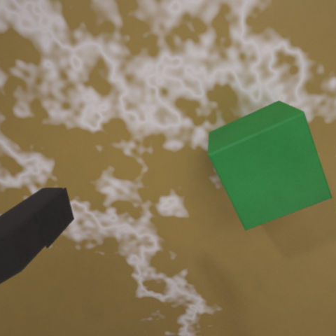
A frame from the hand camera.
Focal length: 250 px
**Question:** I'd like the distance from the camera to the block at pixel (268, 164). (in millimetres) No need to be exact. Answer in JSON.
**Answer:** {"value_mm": 108}

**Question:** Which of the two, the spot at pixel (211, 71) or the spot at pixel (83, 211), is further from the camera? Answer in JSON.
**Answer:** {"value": "spot at pixel (83, 211)"}

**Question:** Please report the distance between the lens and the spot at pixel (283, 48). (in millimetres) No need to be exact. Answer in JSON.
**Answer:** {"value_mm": 129}

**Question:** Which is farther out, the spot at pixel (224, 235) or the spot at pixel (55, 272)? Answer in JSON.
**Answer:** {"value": "spot at pixel (55, 272)"}

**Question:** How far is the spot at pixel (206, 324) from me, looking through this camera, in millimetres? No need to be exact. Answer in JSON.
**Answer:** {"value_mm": 214}

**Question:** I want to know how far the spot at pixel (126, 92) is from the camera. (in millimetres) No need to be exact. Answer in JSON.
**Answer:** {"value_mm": 154}

